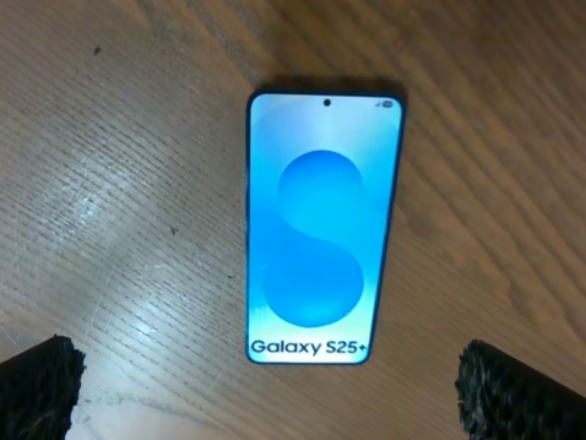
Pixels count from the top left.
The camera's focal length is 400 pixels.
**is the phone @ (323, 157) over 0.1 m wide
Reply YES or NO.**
NO

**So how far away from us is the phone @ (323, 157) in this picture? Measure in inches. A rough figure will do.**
8 in

